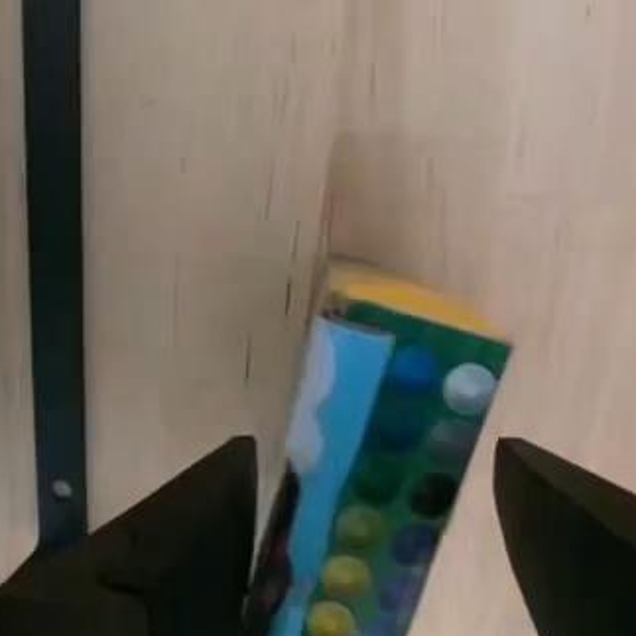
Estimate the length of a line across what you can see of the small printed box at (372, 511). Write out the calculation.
Real span ~ 2.4 cm
Endpoints: (284, 482), (442, 535)
Apparent span = sqrt((442 - 284)**2 + (535 - 482)**2) = 167 px
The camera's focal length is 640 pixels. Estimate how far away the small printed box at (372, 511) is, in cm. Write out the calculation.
Depth = focal length * real span / apparent span = 640 * 2.4 / 167 = 9.2 cm
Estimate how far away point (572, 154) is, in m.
0.171
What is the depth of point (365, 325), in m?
0.085
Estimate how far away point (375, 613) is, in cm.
9.4
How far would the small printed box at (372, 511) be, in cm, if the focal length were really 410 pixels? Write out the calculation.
Depth = focal length * real span / apparent span = 410 * 2.4 / 167 = 5.9 cm
